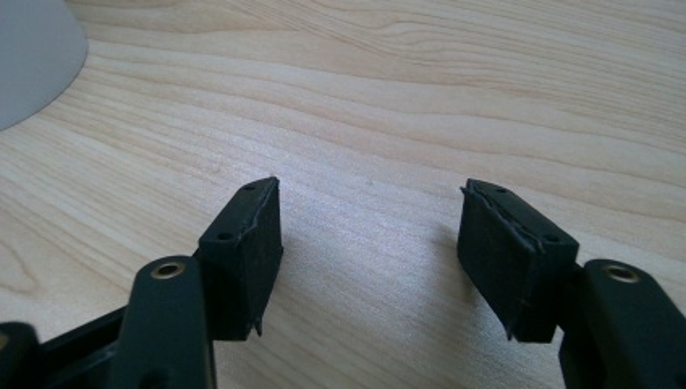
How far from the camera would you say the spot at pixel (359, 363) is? Looks like 9.0 centimeters.
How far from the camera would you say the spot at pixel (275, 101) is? Looks like 13.5 centimeters.
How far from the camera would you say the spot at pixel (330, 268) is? Looks like 10.3 centimeters.
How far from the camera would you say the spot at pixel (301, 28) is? Looks like 15.6 centimeters.
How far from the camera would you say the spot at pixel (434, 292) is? Looks like 9.9 centimeters.
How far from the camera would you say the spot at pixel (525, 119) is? Looks like 13.1 centimeters.
